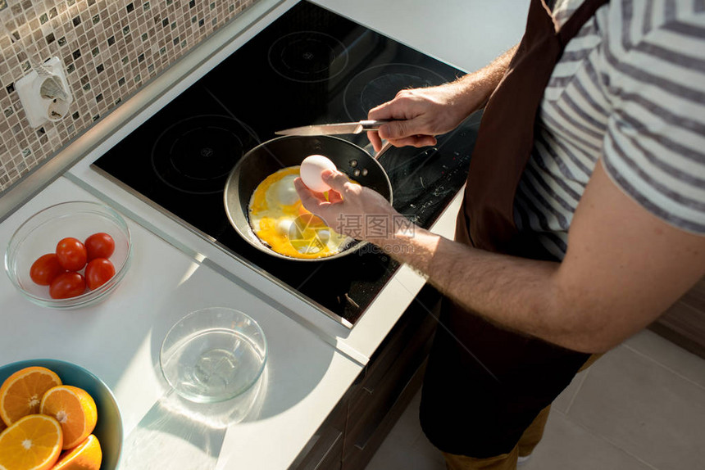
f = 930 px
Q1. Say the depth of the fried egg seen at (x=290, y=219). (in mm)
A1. 1384

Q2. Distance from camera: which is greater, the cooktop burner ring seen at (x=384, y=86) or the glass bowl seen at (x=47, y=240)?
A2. cooktop burner ring

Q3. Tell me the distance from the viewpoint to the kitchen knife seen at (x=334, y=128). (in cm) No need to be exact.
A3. 141

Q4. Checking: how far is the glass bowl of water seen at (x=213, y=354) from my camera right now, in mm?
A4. 1267

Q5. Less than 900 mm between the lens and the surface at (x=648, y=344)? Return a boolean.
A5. False

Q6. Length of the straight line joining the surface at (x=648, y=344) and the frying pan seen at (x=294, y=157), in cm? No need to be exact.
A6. 105

